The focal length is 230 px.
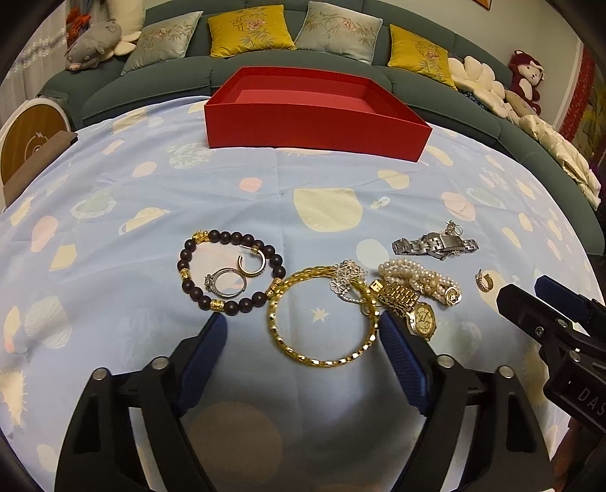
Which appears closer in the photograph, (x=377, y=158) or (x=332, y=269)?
(x=332, y=269)

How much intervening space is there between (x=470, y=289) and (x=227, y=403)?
176 mm

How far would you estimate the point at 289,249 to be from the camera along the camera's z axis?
0.484 feet

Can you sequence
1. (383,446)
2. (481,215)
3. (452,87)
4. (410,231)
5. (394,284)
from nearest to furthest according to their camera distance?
(383,446) → (394,284) → (410,231) → (481,215) → (452,87)

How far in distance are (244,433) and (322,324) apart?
0.070m

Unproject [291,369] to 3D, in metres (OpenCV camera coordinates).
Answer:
(-0.007, 0.056, 0.106)

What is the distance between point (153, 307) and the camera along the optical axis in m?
0.113

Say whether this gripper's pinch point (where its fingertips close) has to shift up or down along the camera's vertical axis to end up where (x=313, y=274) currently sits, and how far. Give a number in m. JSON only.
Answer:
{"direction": "up", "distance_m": 0.023}

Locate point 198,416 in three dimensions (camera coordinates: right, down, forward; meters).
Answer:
(-0.051, 0.078, 0.084)

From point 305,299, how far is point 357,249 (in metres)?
0.051

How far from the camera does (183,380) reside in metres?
0.064

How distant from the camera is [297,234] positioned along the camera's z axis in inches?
6.08

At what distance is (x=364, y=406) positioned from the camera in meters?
0.096

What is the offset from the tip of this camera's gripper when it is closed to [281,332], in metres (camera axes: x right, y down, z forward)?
(-0.012, 0.005, -0.014)

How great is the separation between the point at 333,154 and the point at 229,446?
0.803 ft

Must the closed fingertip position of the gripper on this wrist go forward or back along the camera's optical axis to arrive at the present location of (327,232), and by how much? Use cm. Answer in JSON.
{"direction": "forward", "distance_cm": 2.8}

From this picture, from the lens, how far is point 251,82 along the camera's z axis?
0.329 metres

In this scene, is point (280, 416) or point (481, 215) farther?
point (481, 215)

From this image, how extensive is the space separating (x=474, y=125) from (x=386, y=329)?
3.880 ft

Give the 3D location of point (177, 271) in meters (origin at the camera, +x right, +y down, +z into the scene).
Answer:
(-0.077, 0.010, 0.128)

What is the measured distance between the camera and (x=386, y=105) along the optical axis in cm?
29.3

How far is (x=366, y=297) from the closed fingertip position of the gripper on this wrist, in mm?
38

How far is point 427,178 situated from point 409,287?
0.491 feet

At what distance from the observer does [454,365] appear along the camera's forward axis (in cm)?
6.5

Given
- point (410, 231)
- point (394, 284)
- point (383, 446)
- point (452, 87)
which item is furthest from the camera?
point (452, 87)

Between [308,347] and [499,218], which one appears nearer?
[308,347]

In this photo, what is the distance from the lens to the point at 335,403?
0.317ft
